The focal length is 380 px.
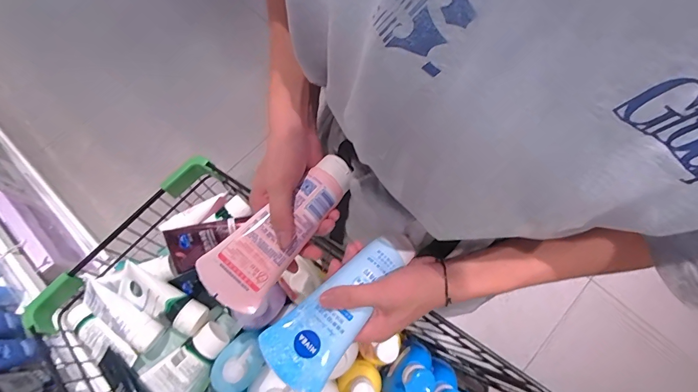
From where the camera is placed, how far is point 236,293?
0.347 meters

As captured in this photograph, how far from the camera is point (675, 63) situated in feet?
0.495

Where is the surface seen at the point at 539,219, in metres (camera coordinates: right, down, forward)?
(0.126, 0.015, 0.253)

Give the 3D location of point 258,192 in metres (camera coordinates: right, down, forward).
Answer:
(-0.090, -0.003, 0.381)

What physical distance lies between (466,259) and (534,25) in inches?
9.39

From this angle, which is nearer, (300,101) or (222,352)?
(300,101)

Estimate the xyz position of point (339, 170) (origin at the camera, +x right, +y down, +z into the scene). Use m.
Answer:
(-0.010, -0.026, 0.393)

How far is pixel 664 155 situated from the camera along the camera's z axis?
0.184 meters

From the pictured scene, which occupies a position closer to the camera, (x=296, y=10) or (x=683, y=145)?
(x=683, y=145)

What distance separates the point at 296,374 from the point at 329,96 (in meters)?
0.237

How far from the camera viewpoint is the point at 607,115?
7.07 inches

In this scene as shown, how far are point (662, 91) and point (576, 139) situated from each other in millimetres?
42

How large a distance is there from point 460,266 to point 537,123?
19.1cm

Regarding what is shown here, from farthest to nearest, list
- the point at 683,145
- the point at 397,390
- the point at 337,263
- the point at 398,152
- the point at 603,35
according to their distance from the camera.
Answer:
the point at 397,390, the point at 337,263, the point at 398,152, the point at 683,145, the point at 603,35

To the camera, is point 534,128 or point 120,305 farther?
point 120,305

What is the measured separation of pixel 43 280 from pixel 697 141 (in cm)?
120.9

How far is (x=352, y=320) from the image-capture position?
344mm

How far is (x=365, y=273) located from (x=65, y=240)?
1126 mm

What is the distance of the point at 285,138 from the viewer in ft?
1.238

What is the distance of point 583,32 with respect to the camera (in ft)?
0.519

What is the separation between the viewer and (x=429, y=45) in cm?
21.2

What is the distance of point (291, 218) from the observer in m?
0.358

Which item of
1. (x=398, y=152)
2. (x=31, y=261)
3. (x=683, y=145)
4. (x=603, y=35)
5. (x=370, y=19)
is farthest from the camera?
(x=31, y=261)
